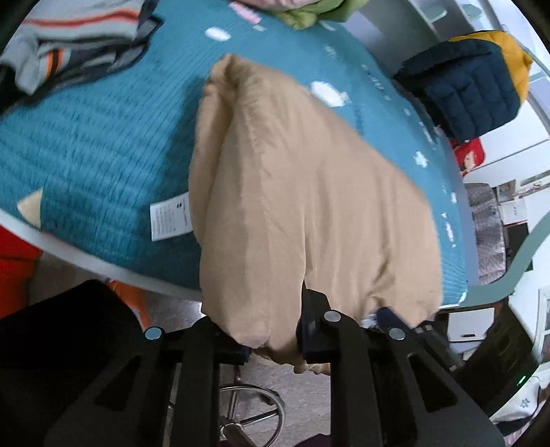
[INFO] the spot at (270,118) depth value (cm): 12.7
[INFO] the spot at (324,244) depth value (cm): 18.9
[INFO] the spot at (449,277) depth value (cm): 55.6
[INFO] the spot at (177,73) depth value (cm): 18.8
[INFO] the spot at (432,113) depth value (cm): 81.6
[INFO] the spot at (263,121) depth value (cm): 12.3
